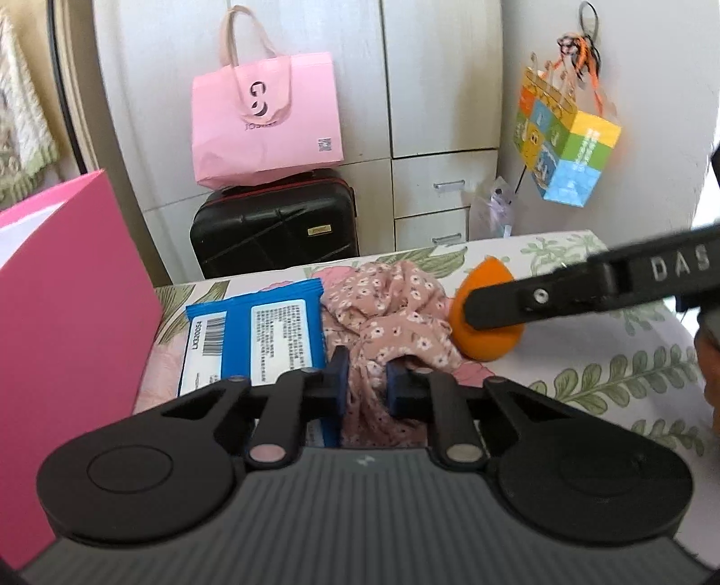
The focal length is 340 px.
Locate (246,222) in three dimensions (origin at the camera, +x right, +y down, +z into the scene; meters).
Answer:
(-0.232, -0.109, 0.632)

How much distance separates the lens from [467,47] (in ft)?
2.292

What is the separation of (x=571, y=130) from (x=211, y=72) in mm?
756

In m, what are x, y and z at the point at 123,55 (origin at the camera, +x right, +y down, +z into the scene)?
(-0.571, -0.530, 0.508)

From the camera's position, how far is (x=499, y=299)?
11.8 centimetres

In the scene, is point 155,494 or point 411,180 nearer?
point 155,494

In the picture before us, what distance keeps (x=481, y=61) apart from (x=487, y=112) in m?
0.154

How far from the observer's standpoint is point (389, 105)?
768mm

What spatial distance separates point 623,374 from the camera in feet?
0.470

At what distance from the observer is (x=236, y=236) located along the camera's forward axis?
64.0 centimetres

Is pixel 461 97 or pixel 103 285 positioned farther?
pixel 461 97

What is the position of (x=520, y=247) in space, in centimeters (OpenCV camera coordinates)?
(12.6, -2.5, 24.9)

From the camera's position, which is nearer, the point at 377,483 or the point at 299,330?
the point at 377,483

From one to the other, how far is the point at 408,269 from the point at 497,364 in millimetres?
69

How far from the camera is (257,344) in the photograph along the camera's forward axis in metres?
0.146

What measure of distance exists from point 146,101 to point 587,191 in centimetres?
99.5

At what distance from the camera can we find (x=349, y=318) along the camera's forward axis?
0.499ft

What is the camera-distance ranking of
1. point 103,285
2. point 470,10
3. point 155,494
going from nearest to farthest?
point 155,494, point 103,285, point 470,10

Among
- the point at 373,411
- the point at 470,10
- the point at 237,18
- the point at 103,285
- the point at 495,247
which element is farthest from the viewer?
the point at 470,10

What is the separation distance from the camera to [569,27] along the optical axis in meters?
0.465

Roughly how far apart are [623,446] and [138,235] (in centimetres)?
121.4

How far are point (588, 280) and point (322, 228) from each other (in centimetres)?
60.9

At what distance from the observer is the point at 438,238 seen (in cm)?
105.3
